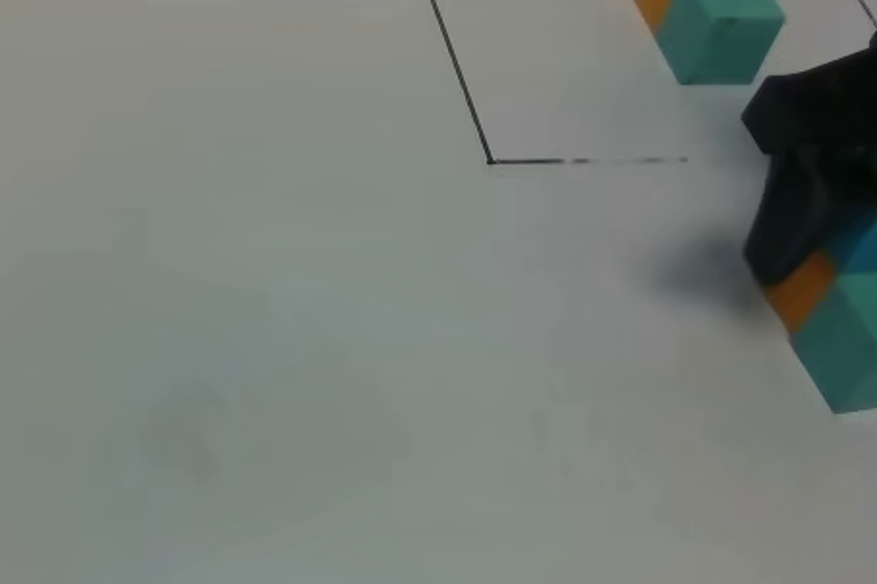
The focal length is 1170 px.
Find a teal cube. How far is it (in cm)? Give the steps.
Pixel: (717, 33)
Edges: (655, 38), (775, 38)
Span in pixels = 775 − 655 = 120 px
Physical span ≈ 5.6 cm
Distance = focal length × physical span ÷ span in pixels = 1170 × 5.6 ÷ 120 = 54.6 cm
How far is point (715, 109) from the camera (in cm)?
56.5
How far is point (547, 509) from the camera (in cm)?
42.5
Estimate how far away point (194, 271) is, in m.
0.470
